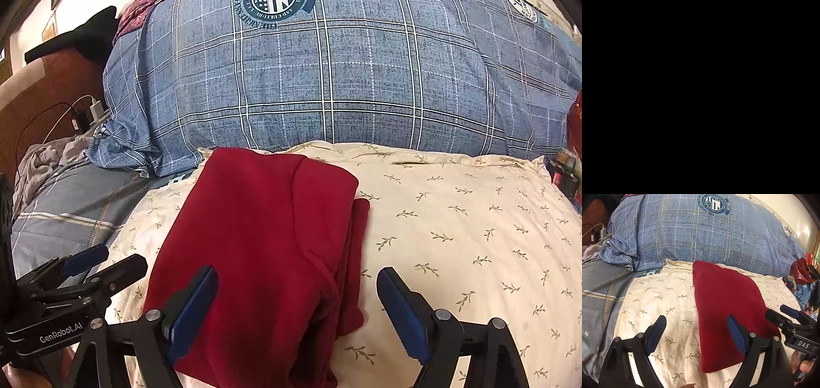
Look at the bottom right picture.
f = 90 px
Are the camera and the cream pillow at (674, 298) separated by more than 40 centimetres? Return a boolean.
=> False
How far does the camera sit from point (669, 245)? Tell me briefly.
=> Close to 31.8 centimetres.
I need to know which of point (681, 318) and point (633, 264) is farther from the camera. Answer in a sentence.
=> Point (633, 264) is the more distant one.
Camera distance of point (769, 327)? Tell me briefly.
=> 12.7 centimetres.
